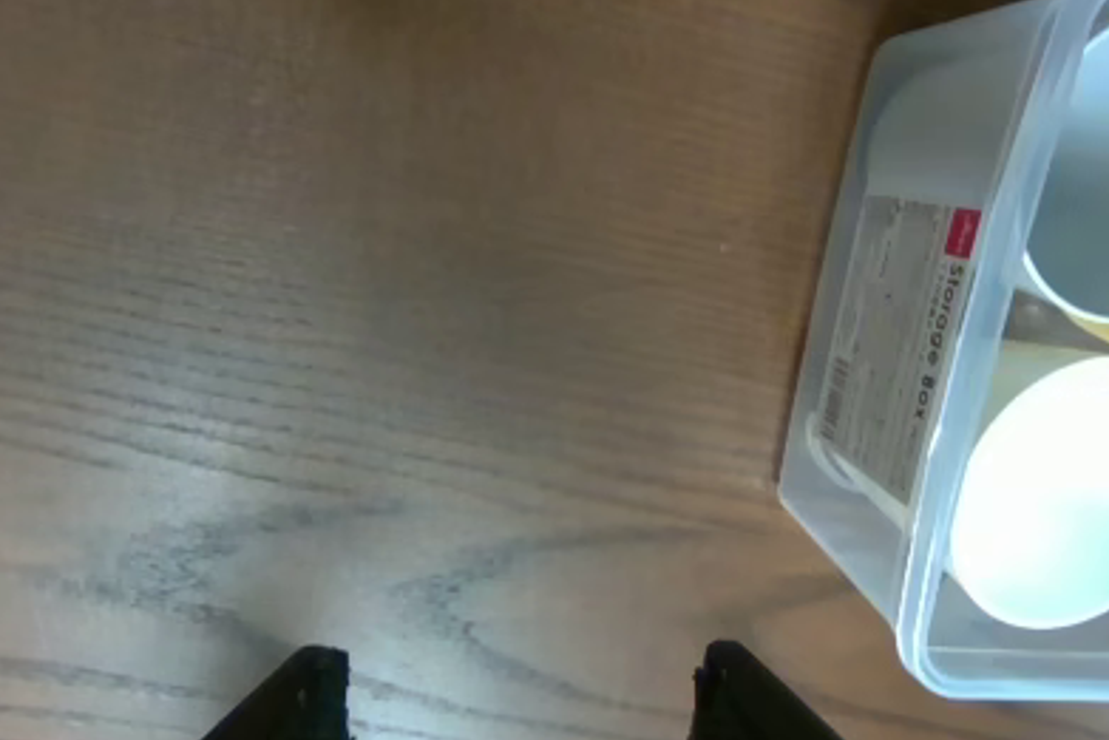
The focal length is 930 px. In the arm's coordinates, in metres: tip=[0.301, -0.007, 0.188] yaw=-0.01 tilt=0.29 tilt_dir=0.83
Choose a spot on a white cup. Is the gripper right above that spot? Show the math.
White cup: pixel (1082, 480)
Going straight down, the gripper lands at: (371, 323)
Gap right in the image: about 0.181 m
Gap up in the image: about -0.030 m
Image right, in the arm's axes = (cos(yaw), sin(yaw)) = (cos(-0.01), sin(-0.01)) = (1.000, -0.010)
Image up, in the arm's axes = (-sin(yaw), cos(yaw)) = (0.010, 1.000)
Move = gap right * image right + gap up * image up = 0.181 * (1.000, -0.010) + (-0.030) * (0.010, 1.000) = (0.181, -0.032) m
Target = tip + move = (0.301, -0.007) + (0.181, -0.032) = (0.482, -0.039) m
Distance to move = sqrt(0.181^2 + (-0.032)^2) = 0.184 m
Lined up (within 0.02 m)? 0.184 >= 0.02, so no
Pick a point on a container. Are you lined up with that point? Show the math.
Container: pixel (926, 279)
Going straight down, the gripper lands at: (371, 323)
Gap right in the image: about 0.140 m
Gap up in the image: about 0.021 m
Image right, in the arm's axes = (cos(yaw), sin(yaw)) = (cos(-0.01), sin(-0.01)) = (1.000, -0.010)
Image up, in the arm's axes = (-sin(yaw), cos(yaw)) = (0.010, 1.000)
Move = gap right * image right + gap up * image up = 0.140 * (1.000, -0.010) + 0.021 * (0.010, 1.000) = (0.140, 0.020) m
Target = tip + move = (0.301, -0.007) + (0.140, 0.020) = (0.441, 0.013) m
Distance to move = sqrt(0.140^2 + 0.020^2) = 0.141 m
Lined up (within 0.02 m)? 0.141 >= 0.02, so no
